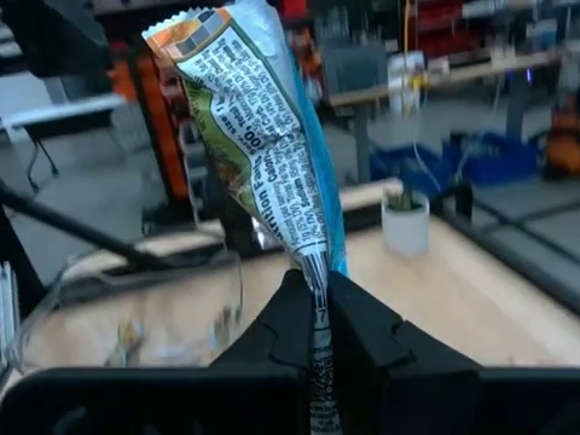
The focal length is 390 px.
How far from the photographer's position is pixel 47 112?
12.345 ft

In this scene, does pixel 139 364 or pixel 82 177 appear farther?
pixel 82 177

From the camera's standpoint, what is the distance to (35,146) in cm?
408.1

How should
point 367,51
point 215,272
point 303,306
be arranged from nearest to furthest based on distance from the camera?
point 303,306, point 215,272, point 367,51

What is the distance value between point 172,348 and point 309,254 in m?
0.492

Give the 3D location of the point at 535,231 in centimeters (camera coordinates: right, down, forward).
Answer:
(131.4, 7.5, 212.0)

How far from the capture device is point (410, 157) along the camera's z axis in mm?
2910

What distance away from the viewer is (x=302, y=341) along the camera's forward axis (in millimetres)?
66

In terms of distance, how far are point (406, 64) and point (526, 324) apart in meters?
2.328

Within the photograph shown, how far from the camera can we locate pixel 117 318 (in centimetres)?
60.4

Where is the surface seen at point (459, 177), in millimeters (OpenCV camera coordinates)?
(1191, -284, 2782)

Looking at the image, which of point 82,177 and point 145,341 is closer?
point 145,341

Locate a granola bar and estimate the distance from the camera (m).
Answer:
(257,134), 0.102 m

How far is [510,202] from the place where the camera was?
2.439 meters

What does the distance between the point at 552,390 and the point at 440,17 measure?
520.9cm

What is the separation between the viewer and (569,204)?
7.581 feet

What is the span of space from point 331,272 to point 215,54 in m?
0.064

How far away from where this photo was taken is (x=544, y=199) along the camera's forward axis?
241.1 cm
